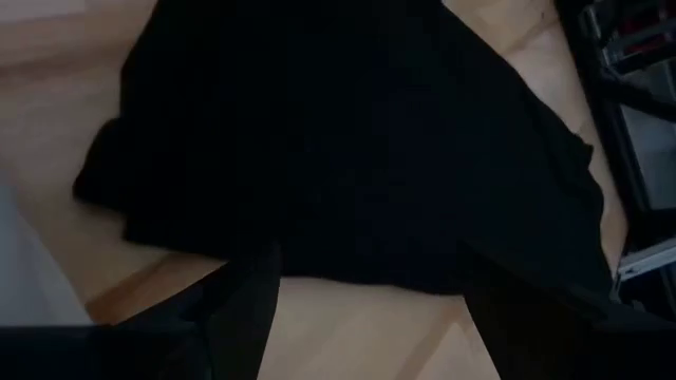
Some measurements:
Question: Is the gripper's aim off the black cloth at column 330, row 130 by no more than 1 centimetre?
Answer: no

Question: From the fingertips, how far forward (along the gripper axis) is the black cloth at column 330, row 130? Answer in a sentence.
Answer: The gripper's remaining advance to be level with the black cloth at column 330, row 130 is 87 millimetres.

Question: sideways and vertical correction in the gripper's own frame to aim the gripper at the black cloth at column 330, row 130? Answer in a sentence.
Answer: Move the gripper 16 millimetres to the left and 24 millimetres up.

